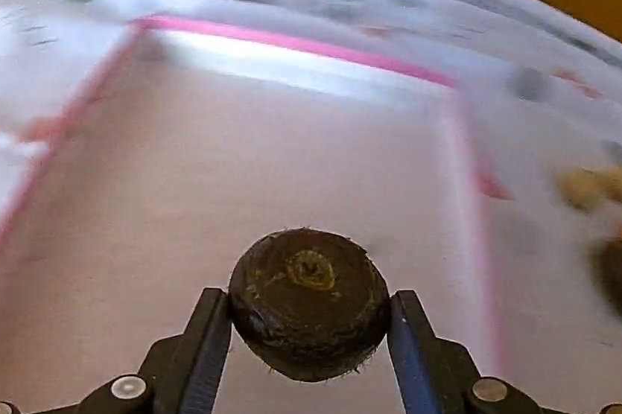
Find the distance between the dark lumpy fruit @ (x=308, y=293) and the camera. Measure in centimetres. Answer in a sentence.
Measured from the camera, the dark lumpy fruit @ (x=308, y=293) is 10.8 cm away.

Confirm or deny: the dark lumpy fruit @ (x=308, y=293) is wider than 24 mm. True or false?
True

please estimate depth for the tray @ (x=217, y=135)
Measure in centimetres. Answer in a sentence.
The tray @ (x=217, y=135) sits 22.7 cm from the camera.

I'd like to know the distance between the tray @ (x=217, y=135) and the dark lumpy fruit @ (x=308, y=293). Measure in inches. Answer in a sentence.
Taking depth into account, the tray @ (x=217, y=135) and the dark lumpy fruit @ (x=308, y=293) are 5.4 in apart.

